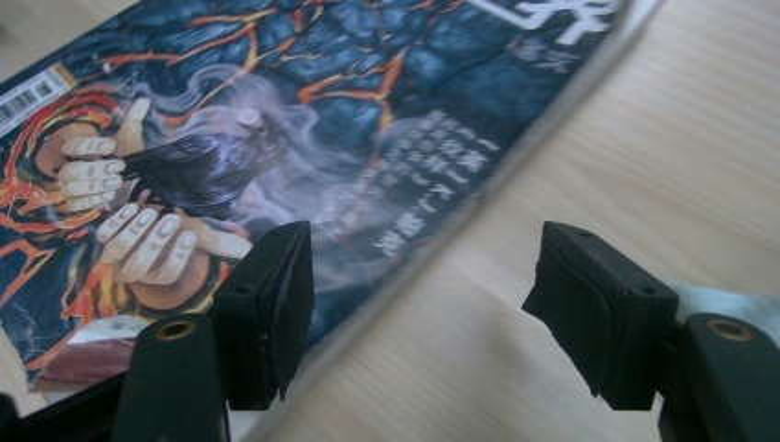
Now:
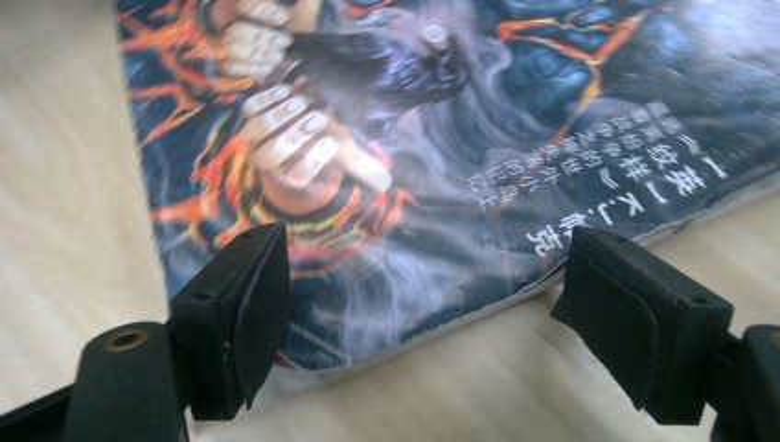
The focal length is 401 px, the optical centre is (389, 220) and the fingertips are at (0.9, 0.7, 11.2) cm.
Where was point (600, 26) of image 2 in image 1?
[376, 69]
